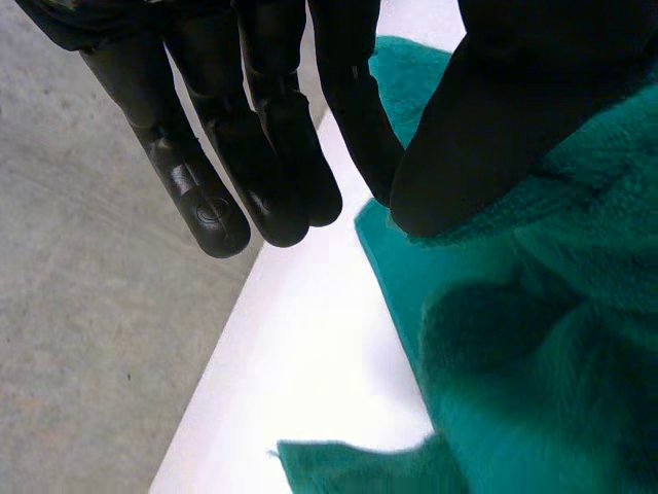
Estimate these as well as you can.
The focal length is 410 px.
Looking through the camera, the surface at (14, 295) is about 21 in away.
Looking through the camera, the surface at (69, 318) is about 22 in away.
Comparing how far the surface at (372, 325) and the surface at (392, 20) are from the camera, the farther is the surface at (392, 20).
In the real scene, the surface at (246, 470) and the surface at (14, 295) are separated by 16 in, point to point.
The camera sees the surface at (39, 202) at a depth of 22 in.
The camera sees the surface at (179, 430) at a depth of 24 in.
The z-distance from the camera to the surface at (246, 470) is 15 in.
The Euclidean distance from the surface at (372, 325) to the surface at (392, 20) measures 24 in.
